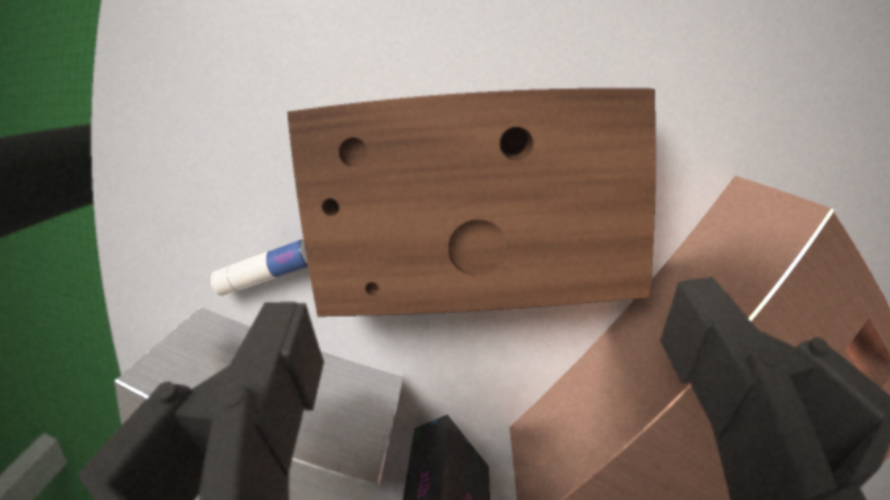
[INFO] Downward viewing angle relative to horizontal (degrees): 72
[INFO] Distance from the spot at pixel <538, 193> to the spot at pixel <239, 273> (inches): 4.5
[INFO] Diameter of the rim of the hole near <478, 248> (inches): 0.7
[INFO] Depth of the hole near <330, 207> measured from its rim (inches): 0.3
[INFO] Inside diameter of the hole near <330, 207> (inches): 0.2
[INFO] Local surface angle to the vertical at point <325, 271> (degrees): 90
